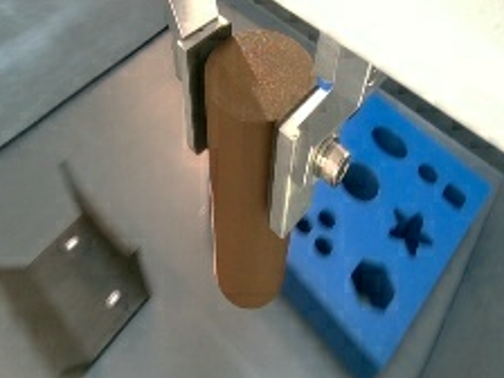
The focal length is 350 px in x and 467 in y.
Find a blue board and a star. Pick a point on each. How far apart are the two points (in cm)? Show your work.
Blue board: at (370, 250), depth ≈ 35.6 cm
Star: at (408, 230), depth ≈ 37.4 cm
Difference across the image ≈ 5.1 cm
Depth difference = 37.4 - 35.6 = 1.8 cm
Distance = sqrt(difference across the image^2 + depth difference^2) = sqrt(5.1^2 + 1.8^2) = 5.4 cm
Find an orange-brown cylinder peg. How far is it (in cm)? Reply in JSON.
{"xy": [253, 79], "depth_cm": 12.0}
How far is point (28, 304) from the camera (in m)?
0.345
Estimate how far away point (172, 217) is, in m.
0.427
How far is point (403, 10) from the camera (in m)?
0.066
